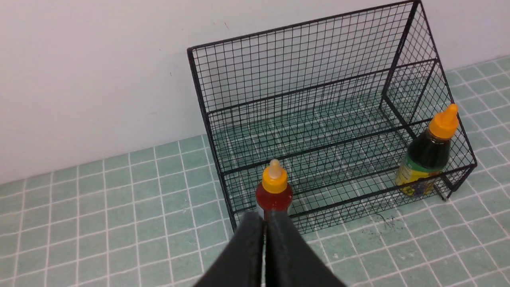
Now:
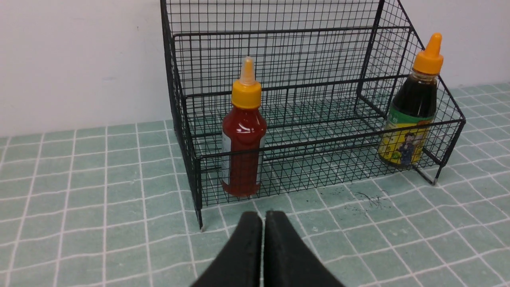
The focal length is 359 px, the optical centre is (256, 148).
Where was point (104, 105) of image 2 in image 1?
[149, 133]
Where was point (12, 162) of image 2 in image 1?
[85, 195]
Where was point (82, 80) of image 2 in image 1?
[127, 119]
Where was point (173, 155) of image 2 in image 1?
[214, 178]
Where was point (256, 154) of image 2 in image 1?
hidden
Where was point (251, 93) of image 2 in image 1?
[278, 185]
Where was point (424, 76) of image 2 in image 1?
[438, 138]
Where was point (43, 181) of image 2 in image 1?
[114, 214]
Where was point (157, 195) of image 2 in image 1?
[205, 225]
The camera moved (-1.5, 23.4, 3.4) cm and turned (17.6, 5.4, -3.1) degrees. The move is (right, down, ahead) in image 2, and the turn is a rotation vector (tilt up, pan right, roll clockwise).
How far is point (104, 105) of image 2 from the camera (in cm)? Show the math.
Match in image 1: (149, 133)
Lens distortion: small
With the camera's turn undone = (149, 133) rotated by (-17.6, -5.4, 3.1) degrees = (104, 240)
Parallax in y = 240 - 105 = 135 px
Pixels from centre = 240 - 148 = 92 px
Depth = (focal length * move down - pixels from centre * move ahead) / parallax = (359 * 23.4 - 92 * 3.4) / 135 = (8400.6 - 312.8) / 135 = 8087.8 / 135 = 59.9 cm
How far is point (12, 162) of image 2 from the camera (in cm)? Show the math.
Match in image 1: (85, 195)
Lens distortion: small
With the camera's turn undone = (85, 195) rotated by (-17.6, -5.4, 3.1) degrees = (17, 310)
Parallax in y = 310 - 162 = 148 px
Pixels from centre = 310 - 148 = 162 px
Depth = (focal length * move down - pixels from centre * move ahead) / parallax = (359 * 23.4 - 162 * 3.4) / 148 = (8400.6 - 550.8) / 148 = 7849.8 / 148 = 53.0 cm
